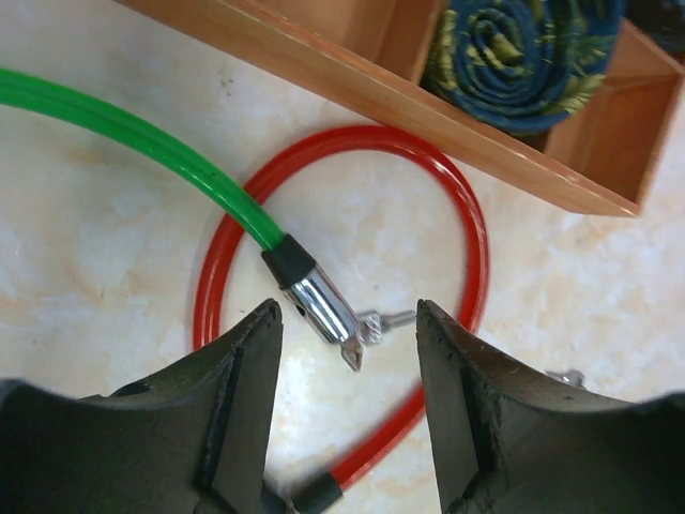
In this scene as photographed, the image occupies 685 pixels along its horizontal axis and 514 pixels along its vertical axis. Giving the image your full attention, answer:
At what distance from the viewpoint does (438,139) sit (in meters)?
0.222

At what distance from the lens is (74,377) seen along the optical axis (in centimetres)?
18.8

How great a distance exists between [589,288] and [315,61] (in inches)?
10.37

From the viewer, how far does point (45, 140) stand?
17.0cm

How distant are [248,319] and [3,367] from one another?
0.131 metres

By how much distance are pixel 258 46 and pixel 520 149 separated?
13.1 centimetres

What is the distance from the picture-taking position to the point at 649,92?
0.846 ft

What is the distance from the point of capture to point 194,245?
199 mm

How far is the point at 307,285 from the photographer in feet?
0.639

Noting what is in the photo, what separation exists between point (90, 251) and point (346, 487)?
189mm

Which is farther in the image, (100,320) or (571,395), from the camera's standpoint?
(100,320)

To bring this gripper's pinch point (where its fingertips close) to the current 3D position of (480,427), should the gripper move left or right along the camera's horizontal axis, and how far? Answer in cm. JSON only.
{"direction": "right", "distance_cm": 2.4}

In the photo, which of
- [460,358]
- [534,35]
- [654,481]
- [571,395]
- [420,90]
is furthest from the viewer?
[534,35]

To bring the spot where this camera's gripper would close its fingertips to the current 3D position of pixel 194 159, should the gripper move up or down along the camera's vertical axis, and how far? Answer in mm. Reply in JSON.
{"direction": "up", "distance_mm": 62}

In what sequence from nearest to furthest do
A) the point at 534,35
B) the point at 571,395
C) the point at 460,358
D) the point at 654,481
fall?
1. the point at 654,481
2. the point at 571,395
3. the point at 460,358
4. the point at 534,35

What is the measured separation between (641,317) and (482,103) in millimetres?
269

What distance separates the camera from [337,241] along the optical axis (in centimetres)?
22.8

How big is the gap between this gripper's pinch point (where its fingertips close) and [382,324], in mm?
101

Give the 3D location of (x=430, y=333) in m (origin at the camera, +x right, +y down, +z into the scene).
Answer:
(0.024, 0.022, 0.123)

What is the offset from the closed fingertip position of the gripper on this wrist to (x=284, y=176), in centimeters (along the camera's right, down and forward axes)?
(-3.2, -5.9, 5.5)

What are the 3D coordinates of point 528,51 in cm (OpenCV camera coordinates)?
(8.9, -10.2, 20.5)

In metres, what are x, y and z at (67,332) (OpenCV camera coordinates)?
(-0.125, 0.033, 0.184)

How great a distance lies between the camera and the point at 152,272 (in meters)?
0.194

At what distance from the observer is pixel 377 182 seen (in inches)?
9.11

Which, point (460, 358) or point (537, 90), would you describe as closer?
point (460, 358)

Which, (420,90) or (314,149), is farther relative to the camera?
(314,149)

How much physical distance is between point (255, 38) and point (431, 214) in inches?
5.32
